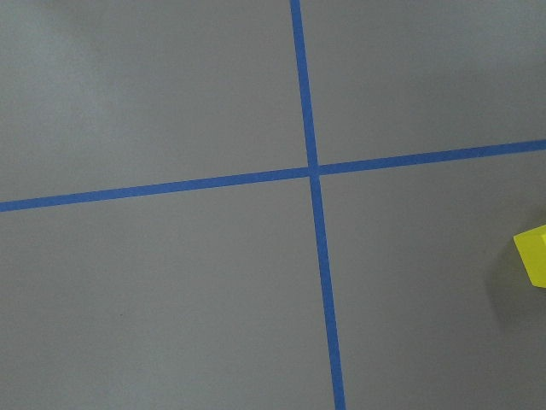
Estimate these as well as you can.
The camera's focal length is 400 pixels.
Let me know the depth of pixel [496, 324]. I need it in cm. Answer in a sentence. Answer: From the lens, pixel [496, 324] is about 37.0cm away.
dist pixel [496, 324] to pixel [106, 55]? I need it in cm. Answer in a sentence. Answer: Pixel [496, 324] and pixel [106, 55] sit about 47.4cm from each other.
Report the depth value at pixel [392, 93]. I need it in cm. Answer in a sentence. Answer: Along the camera's viewing axis, pixel [392, 93] is 39.4cm out.
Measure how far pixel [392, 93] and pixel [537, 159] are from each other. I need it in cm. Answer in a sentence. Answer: From pixel [392, 93] to pixel [537, 159] it is 15.1cm.
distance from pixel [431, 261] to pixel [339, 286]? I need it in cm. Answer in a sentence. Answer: The actual distance between pixel [431, 261] and pixel [339, 286] is close to 9.0cm.
